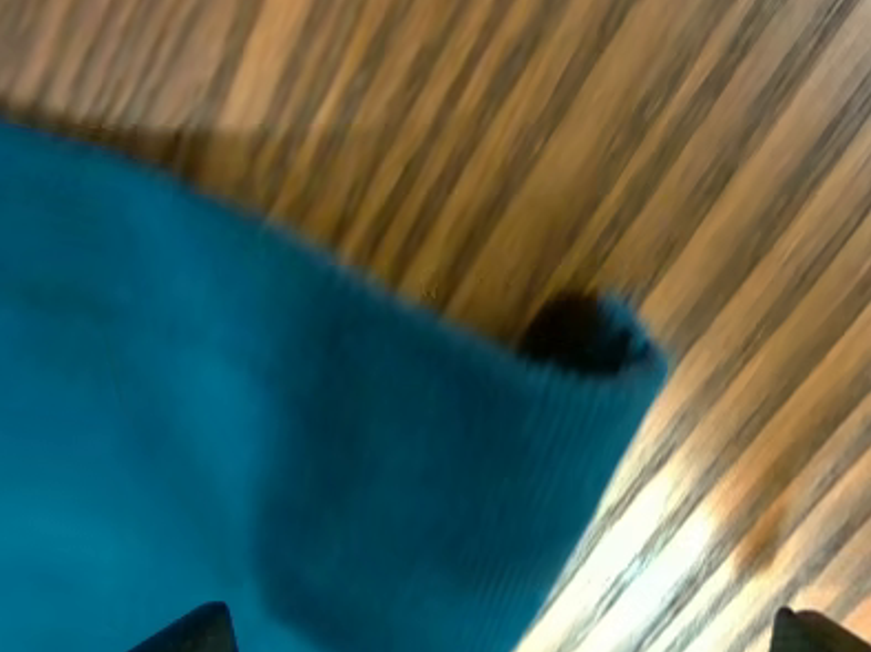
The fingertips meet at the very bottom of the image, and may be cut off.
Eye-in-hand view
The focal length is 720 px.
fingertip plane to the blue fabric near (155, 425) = 1.0 cm
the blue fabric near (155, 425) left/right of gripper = left
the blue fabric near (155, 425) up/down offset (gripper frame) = up by 2.7 cm
